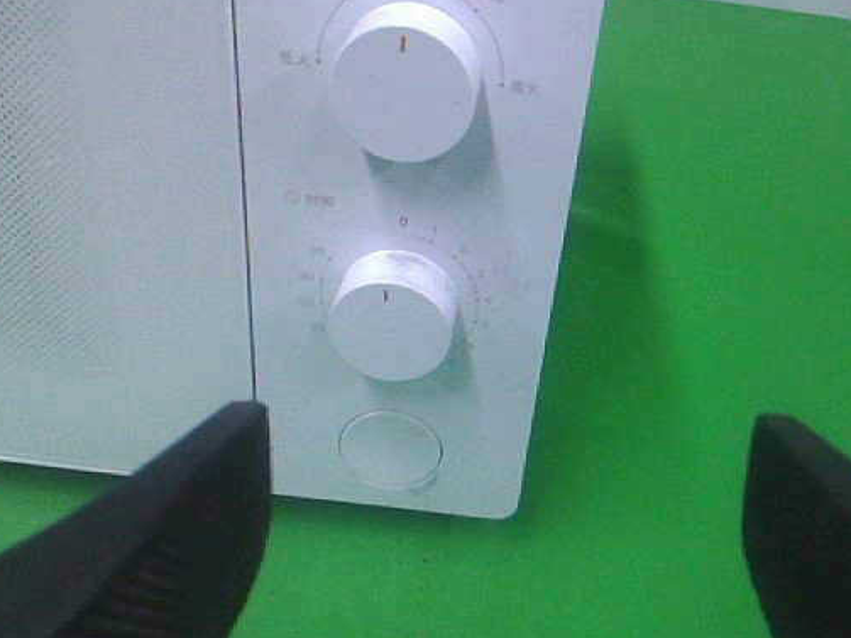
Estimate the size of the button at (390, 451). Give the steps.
Actual span ~ 3.5 cm
Endpoints: (339, 451), (442, 451)
Apparent span = 442 - 339 = 103 px
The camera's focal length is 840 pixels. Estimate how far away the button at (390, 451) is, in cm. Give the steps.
Depth = focal length * actual span / apparent span = 840 * 3.5 / 103 = 28.5 cm
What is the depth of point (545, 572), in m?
0.304
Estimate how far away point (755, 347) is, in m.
0.436
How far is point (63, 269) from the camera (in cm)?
25.5
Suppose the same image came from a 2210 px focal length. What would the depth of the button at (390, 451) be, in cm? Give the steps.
Depth = focal length * actual span / apparent span = 2210 * 3.5 / 103 = 75.1 cm
